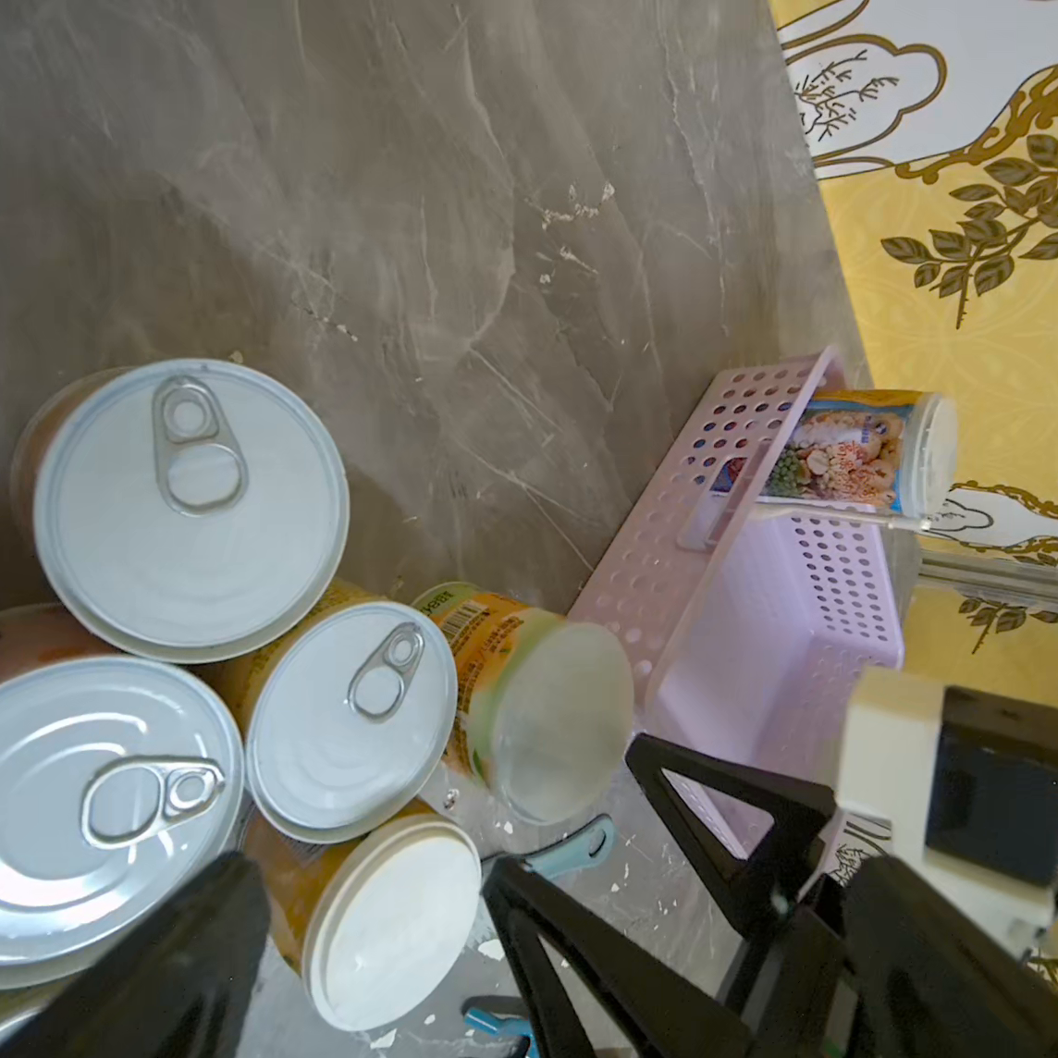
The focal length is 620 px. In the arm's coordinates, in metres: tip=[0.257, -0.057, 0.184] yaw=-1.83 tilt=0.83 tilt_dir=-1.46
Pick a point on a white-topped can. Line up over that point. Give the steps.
White-topped can: at (188, 514)
Going straight down, the gripper lands at: (251, 666)
Offset right in the picture ≈ -0.013 m
Offset up in the picture ≈ 0.043 m
Picture right, in the arm's axes = (cos(yaw), sin(yaw)) = (cos(-1.83), sin(-1.83)) = (-0.256, -0.967)
Picture up, in the arm's axes = (-sin(yaw), cos(yaw)) = (0.967, -0.256)
Move = offset right · picture right + offset up · picture up = -0.013 · (-0.256, -0.967) + 0.043 · (0.967, -0.256) = (0.045, 0.002) m
Target = tip + move = (0.257, -0.057) + (0.045, 0.002) = (0.302, -0.055) m
Length of the move = √(0.045² + 0.002²) = 0.045 m
Already lined up (within 0.02 m)? 0.045 ≥ 0.02, so no
